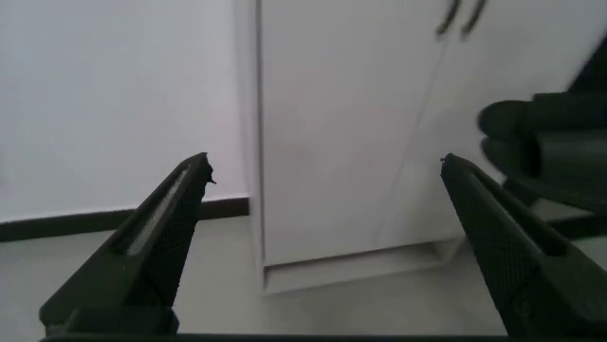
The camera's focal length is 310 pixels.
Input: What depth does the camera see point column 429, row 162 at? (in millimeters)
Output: 454 millimeters
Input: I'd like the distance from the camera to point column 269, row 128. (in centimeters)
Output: 34.0 centimeters
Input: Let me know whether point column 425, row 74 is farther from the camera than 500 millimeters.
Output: No
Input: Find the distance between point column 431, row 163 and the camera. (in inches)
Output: 18.0 inches
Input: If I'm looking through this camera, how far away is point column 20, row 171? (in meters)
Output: 0.547 meters
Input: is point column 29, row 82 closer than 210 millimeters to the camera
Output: No
